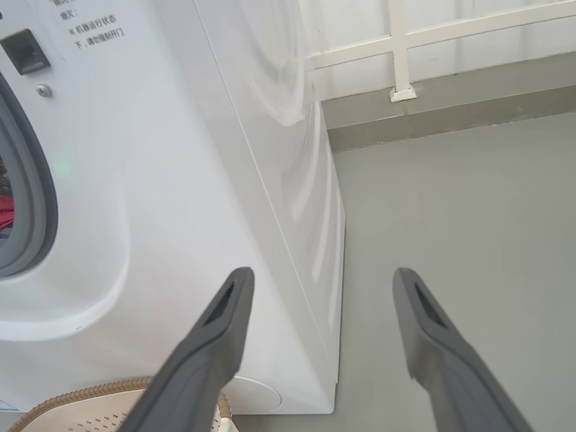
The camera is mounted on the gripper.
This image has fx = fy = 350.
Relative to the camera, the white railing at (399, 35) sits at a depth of 1019mm.
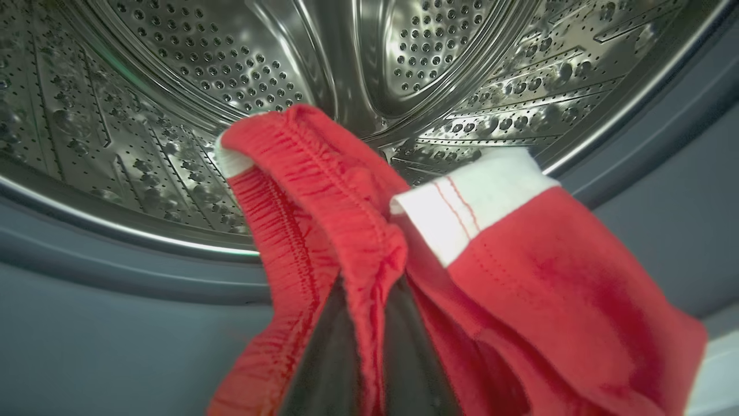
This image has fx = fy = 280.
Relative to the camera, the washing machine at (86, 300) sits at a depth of 98mm.
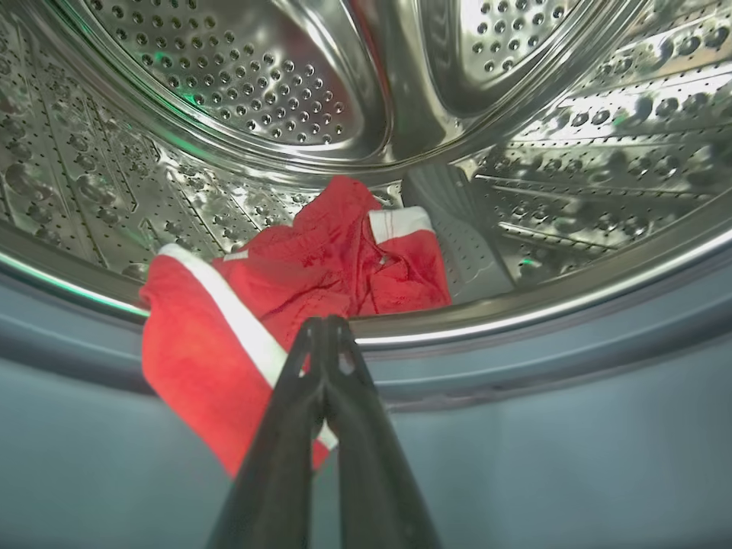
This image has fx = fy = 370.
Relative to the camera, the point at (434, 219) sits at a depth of 308mm.
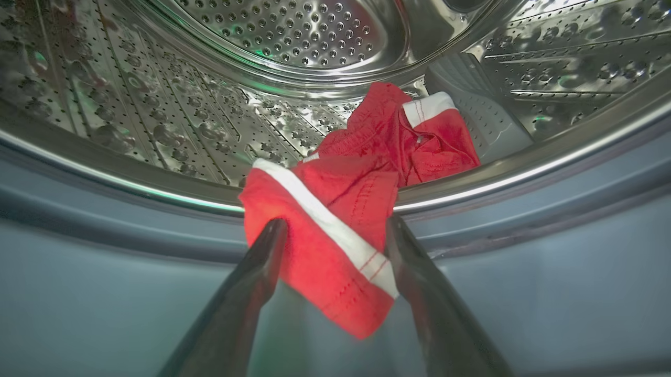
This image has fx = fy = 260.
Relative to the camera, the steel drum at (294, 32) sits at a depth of 320mm.
